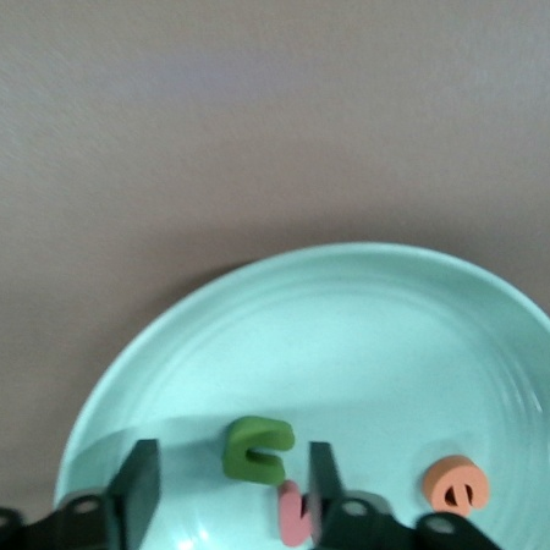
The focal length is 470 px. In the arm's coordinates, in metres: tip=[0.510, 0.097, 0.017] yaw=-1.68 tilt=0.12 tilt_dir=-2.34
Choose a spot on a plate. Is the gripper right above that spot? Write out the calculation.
Plate: at (401, 355)
Where the gripper would land: (234, 452)
Offset right in the image: about 0.065 m
Offset up in the image: about 0.032 m
Image right, in the arm's axes = (cos(yaw), sin(yaw)) = (cos(-1.68), sin(-1.68)) = (-0.109, -0.994)
Image up, in the arm's axes = (-sin(yaw), cos(yaw)) = (0.994, -0.109)
Move = offset right * image right + offset up * image up = 0.065 * (-0.109, -0.994) + 0.032 * (0.994, -0.109) = (0.025, -0.068) m
New position = tip + move = (0.510, 0.097) + (0.025, -0.068) = (0.535, 0.029) m
Distance to move = sqrt(0.025^2 + (-0.068)^2) = 0.072 m
Lined up (within 0.02 m)? 0.072 >= 0.02, so no
